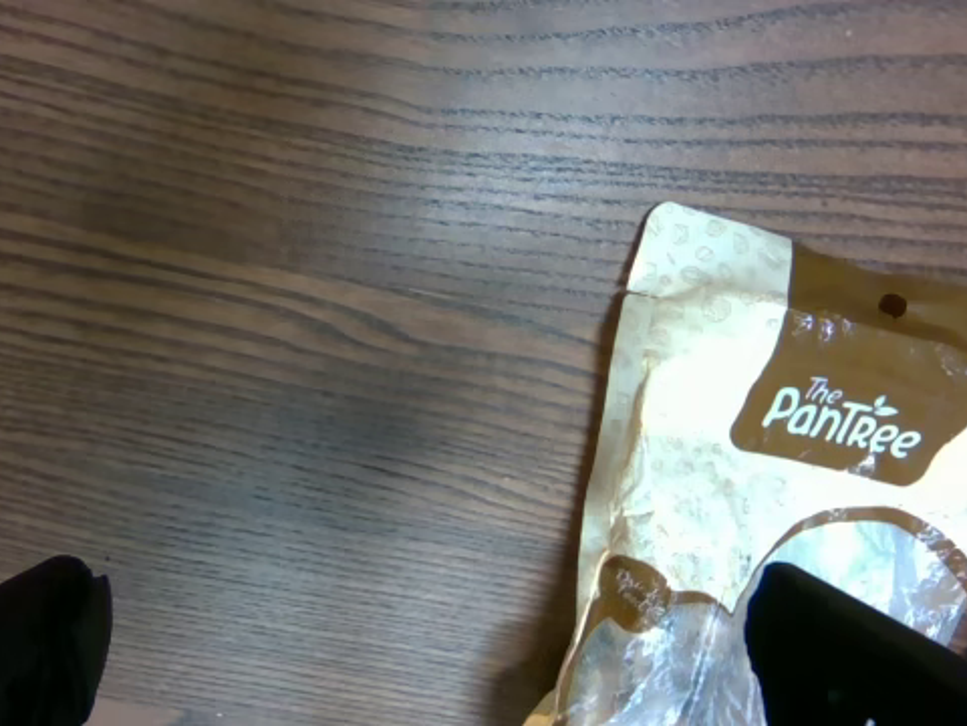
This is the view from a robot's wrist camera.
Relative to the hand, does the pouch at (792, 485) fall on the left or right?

Right

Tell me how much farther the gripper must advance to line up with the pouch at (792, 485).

9.3 cm

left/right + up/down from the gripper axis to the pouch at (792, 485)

Right: 11.8 cm, down: 4.9 cm

